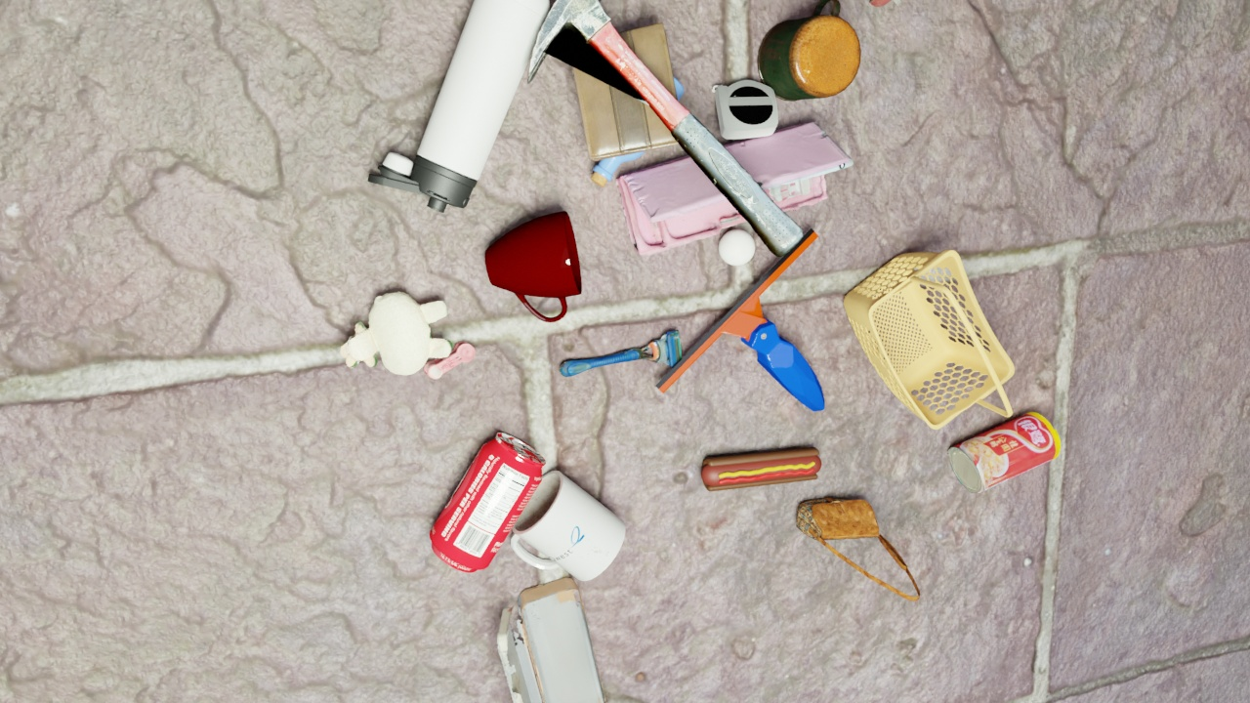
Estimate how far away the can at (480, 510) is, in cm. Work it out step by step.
Opposite edges: (526, 442), (449, 566)
Real span ≈ 15.8 cm
Apparent span = √((526 - 449)² + (566 - 442)²) = 146 px
Focal length ≈ 900 px
Distance from the camera = focal length · real span / apparent span = 900 · 15.8 / 146 = 97.4 cm
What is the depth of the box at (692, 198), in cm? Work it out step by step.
Opposite edges: (626, 221), (849, 156)
Real span ≈ 24.4 cm
Apparent span = √((849 - 626)² + (221 - 156)²) = 232 px
Distance from the camera = focal length · real span / apparent span = 900 · 24.4 / 232 = 94.7 cm
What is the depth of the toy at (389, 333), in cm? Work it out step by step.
Opposite edges: (339, 348), (452, 348)
Real span ≈ 11.4 cm
Apparent span = 452 - 339 = 113 px
Distance from the camera = focal length · real span / apparent span = 900 · 11.4 / 113 = 90.8 cm
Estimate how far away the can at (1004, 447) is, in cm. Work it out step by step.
Opposite edges: (954, 474), (1055, 428)
Real span ≈ 14.3 cm
Apparent span = √((1055 - 954)² + (474 - 428)²) = 111 px
Distance from the camera = focal length · real span / apparent span = 900 · 14.3 / 111 = 115.9 cm
